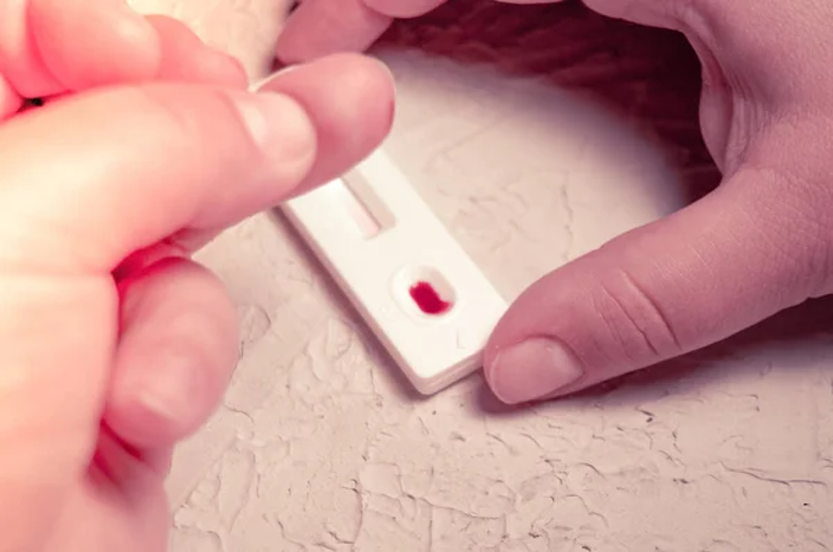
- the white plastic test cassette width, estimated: 19 mm
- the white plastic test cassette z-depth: 213 mm
